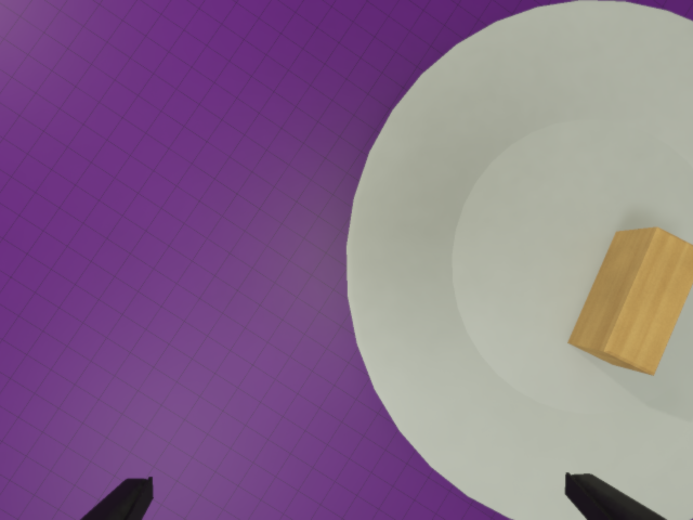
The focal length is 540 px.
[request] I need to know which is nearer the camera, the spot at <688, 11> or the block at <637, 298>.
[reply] the block at <637, 298>
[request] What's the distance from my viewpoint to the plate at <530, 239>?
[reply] 27.7 cm
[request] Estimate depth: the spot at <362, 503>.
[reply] 26.5 cm
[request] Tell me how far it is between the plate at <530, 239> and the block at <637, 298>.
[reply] 5.4 cm
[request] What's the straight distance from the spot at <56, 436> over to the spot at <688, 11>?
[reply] 38.2 cm
